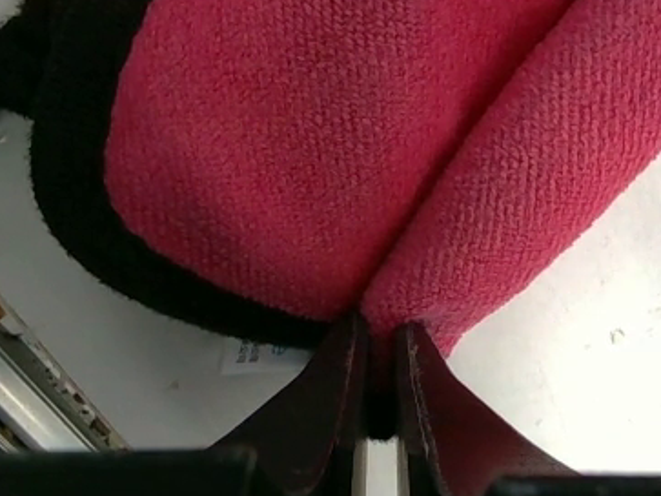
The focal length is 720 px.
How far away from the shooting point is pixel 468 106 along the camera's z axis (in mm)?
132

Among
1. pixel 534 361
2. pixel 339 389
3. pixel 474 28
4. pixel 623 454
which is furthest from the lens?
pixel 623 454

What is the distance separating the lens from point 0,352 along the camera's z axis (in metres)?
0.156

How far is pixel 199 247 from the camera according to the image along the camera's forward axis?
0.413 ft

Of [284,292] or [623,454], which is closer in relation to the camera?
[284,292]

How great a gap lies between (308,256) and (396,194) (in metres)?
0.020

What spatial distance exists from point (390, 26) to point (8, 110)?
0.208ft

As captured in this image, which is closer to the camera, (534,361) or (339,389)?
(339,389)

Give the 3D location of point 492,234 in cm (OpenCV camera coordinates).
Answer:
(2.9, -0.2, 12.8)

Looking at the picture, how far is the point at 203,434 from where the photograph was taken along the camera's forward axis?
15.8 centimetres

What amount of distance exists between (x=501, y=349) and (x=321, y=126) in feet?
0.270

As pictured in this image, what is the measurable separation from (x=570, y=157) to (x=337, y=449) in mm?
71

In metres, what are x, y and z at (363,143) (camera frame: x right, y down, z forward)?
(0.006, -0.018, 0.126)

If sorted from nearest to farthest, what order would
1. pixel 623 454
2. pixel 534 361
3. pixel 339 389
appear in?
pixel 339 389 → pixel 534 361 → pixel 623 454

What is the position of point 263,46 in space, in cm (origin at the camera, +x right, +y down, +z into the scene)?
(-1.1, -3.3, 11.8)

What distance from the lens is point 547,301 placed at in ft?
0.575

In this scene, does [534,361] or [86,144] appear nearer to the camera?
[86,144]

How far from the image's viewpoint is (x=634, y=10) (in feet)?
0.398

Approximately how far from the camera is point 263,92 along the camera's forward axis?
121mm

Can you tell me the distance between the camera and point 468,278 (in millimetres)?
131

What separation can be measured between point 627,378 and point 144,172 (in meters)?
0.145

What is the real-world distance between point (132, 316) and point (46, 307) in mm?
15

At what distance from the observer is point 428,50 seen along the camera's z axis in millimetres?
123
